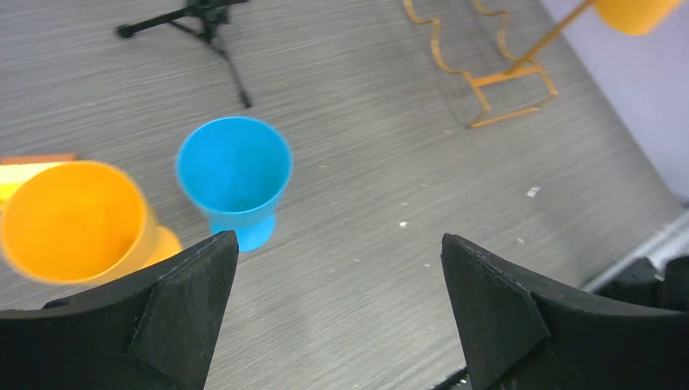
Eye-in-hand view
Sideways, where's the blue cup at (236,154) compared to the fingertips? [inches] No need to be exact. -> 4 left
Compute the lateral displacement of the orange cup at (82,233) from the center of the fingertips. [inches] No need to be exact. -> 9 left
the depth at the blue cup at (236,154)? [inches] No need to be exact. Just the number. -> 13
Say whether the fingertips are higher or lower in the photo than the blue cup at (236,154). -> lower
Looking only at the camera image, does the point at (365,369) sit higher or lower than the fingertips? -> lower
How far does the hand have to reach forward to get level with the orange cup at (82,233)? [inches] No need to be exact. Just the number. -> 3
